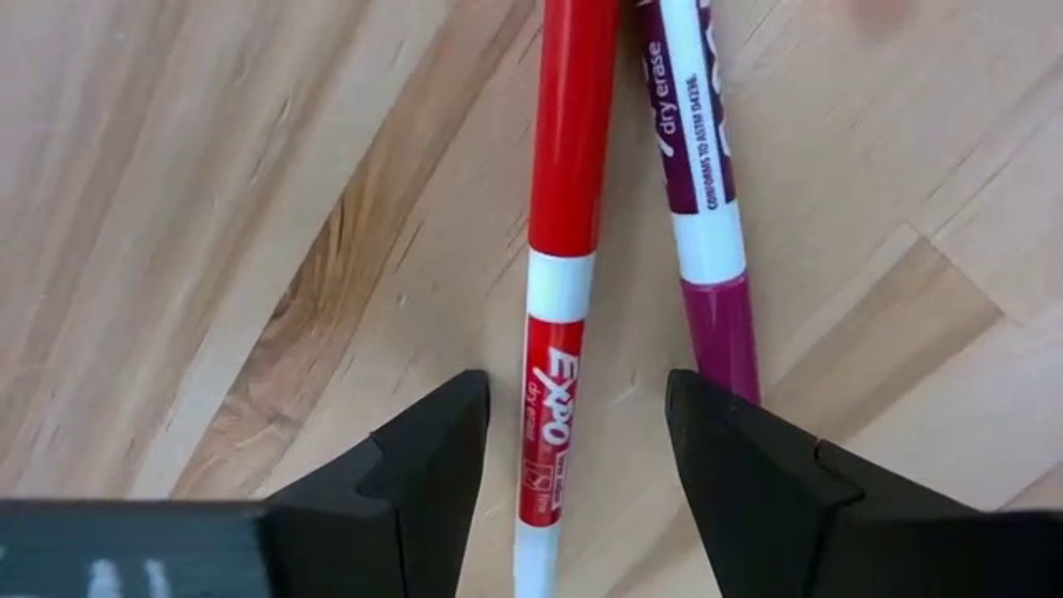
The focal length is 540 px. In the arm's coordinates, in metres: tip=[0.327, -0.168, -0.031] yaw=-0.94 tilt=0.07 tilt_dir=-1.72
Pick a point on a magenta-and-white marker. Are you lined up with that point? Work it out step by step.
Magenta-and-white marker: pixel (728, 366)
Where the gripper would land: (584, 393)
Gap right in the picture ≈ 0.024 m
Gap up in the picture ≈ 0.011 m
Picture right, in the arm's axes = (cos(yaw), sin(yaw)) = (cos(-0.94), sin(-0.94)) = (0.590, -0.808)
Picture up, in the arm's axes = (-sin(yaw), cos(yaw)) = (0.808, 0.590)
Move = gap right × picture right + gap up × picture up = 0.024 × (0.590, -0.808) + 0.011 × (0.808, 0.590) = (0.023, -0.013) m
Target = tip + move = (0.327, -0.168) + (0.023, -0.013) = (0.350, -0.181) m
Length of the move = √(0.023² + (-0.013)²) = 0.026 m
Lined up (within 0.02 m)? 0.026 ≥ 0.02, so no
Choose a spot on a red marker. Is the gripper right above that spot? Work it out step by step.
Red marker: pixel (567, 273)
Where the gripper would land: (584, 393)
Gap right in the picture ≈ -0.006 m
Gap up in the picture ≈ 0.031 m
Picture right, in the arm's axes = (cos(yaw), sin(yaw)) = (cos(-0.94), sin(-0.94)) = (0.590, -0.808)
Picture up, in the arm's axes = (-sin(yaw), cos(yaw)) = (0.808, 0.590)
Move = gap right × picture right + gap up × picture up = -0.006 × (0.590, -0.808) + 0.031 × (0.808, 0.590) = (0.022, 0.023) m
Target = tip + move = (0.327, -0.168) + (0.022, 0.023) = (0.349, -0.145) m
Length of the move = √(0.022² + 0.023²) = 0.032 m
Lined up (within 0.02 m)? 0.032 ≥ 0.02, so no
